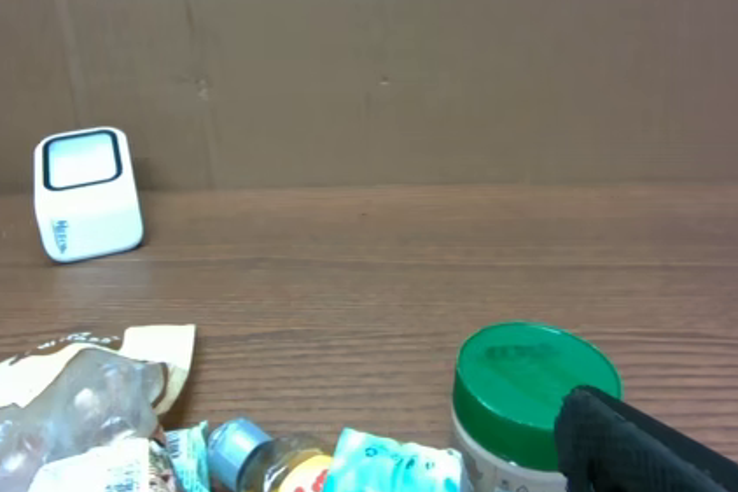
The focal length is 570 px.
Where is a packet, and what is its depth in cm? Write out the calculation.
Position in the image: (394, 480)
Opposite edges: (327, 475), (466, 475)
Apparent size = 466 - 327 = 139 px
True size ≈ 5.1 cm
Distance from the camera = focal length * true size / apparent size = 570 * 5.1 / 139 = 20.9 cm
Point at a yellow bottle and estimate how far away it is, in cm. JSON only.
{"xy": [270, 468], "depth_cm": 26.0}
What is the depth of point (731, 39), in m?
0.52
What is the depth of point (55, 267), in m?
0.52
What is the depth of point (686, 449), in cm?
6.9
